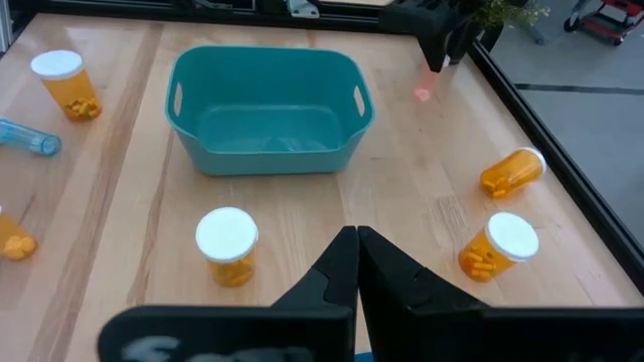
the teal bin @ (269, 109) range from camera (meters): 0.432
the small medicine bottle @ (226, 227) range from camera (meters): 0.248
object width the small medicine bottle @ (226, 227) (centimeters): 4.1
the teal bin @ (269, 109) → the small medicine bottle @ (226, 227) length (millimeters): 226
